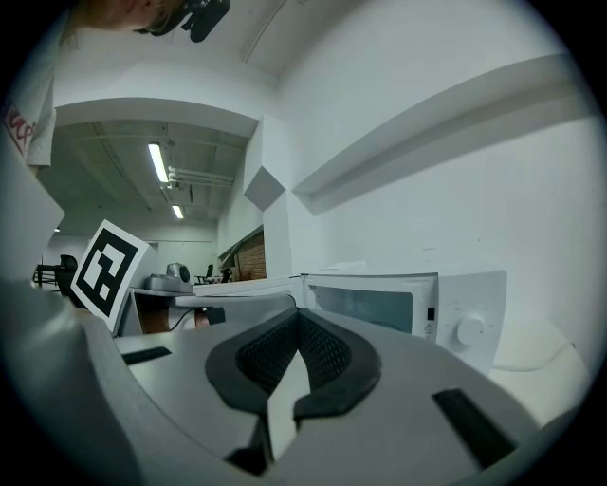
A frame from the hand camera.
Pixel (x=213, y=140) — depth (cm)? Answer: 197.8 centimetres.
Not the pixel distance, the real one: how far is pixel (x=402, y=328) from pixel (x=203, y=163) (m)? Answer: 3.837 metres.
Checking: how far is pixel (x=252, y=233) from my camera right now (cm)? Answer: 161.5 centimetres.
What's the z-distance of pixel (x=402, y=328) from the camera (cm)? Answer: 37.3 centimetres.
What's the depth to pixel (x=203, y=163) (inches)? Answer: 100.2 inches.
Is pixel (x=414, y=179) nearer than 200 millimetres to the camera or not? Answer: No.
